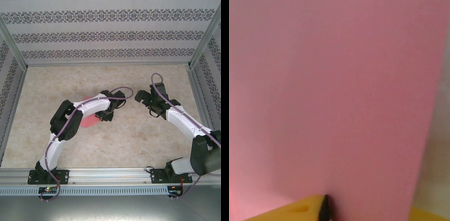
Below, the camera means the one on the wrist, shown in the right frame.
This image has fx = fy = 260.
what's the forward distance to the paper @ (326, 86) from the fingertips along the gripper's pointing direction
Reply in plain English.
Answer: Ignoring sideways offset, the paper @ (326, 86) is ahead of the fingertips along the gripper's pointing direction by 1.0 cm.
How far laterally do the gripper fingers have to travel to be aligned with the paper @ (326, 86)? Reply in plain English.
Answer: For the fingers to line up with the paper @ (326, 86), the hand should shift 0.8 cm to the left.
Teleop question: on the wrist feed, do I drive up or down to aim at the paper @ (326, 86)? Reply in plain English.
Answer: In the wrist camera frame, the gripper points at the paper @ (326, 86) by going up.
